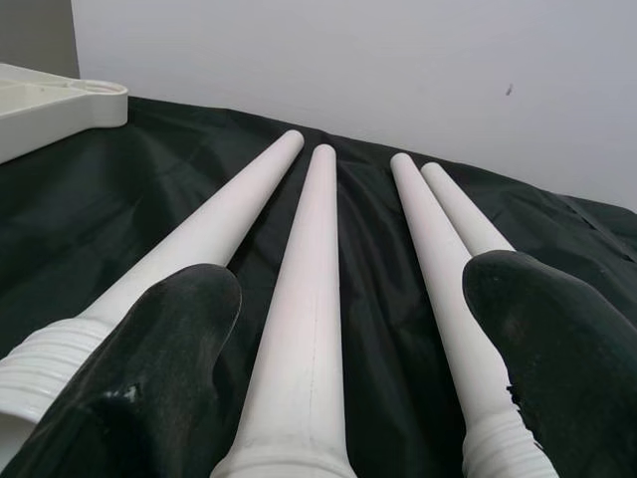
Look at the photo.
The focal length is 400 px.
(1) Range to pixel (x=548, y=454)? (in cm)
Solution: 7
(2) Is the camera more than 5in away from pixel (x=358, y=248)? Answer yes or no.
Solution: Yes.
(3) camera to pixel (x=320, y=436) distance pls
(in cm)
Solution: 13
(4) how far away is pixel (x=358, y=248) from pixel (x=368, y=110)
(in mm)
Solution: 298
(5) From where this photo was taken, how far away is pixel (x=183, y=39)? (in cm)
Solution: 53
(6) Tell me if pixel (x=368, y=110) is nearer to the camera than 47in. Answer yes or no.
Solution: Yes.
